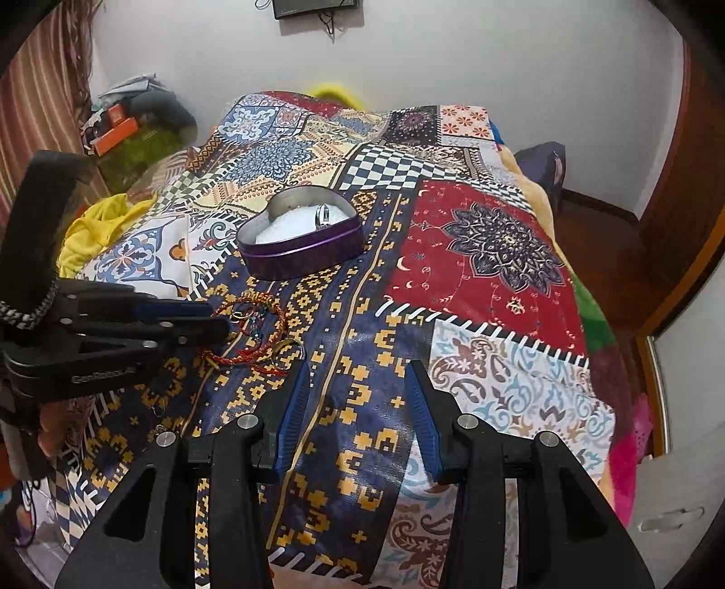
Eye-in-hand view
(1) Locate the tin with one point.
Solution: (298,258)
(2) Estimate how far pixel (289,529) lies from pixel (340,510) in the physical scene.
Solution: About 28 mm, straight-line.
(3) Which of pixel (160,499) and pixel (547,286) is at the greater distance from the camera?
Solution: Pixel (547,286), by depth.
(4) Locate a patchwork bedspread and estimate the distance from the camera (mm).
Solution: (476,253), 202 mm
